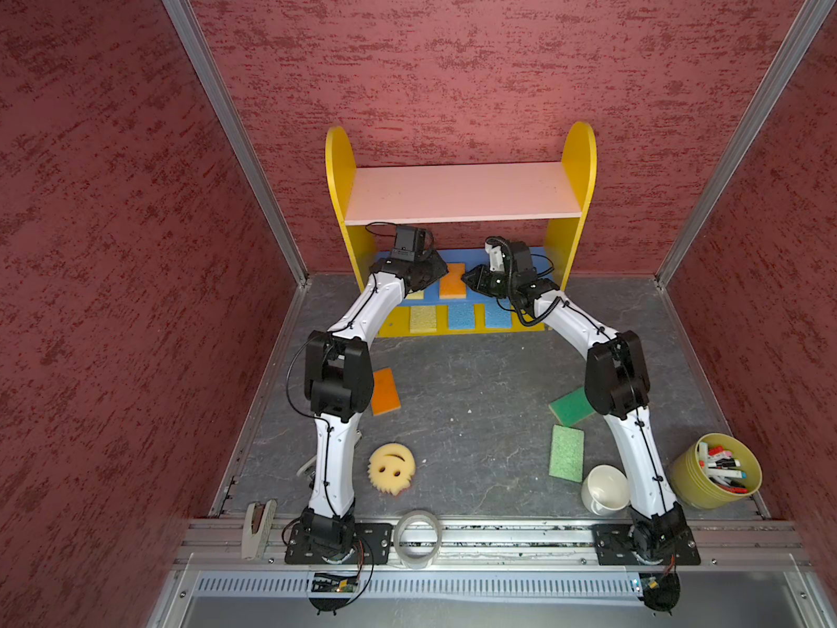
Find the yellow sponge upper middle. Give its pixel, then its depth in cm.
(422, 318), 110.2 cm
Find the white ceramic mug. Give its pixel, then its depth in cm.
(606, 488), 81.9 cm
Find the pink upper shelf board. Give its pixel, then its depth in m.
(482, 192), 0.832 m
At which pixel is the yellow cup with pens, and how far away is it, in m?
(718, 470), 0.767 m
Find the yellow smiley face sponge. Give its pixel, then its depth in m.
(394, 461), 0.827 m
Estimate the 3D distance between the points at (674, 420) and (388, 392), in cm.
71.0
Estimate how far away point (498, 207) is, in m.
0.800
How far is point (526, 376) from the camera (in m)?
1.003
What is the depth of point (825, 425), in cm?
71.1
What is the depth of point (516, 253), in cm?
80.8
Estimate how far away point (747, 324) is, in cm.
91.2
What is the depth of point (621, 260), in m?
1.229
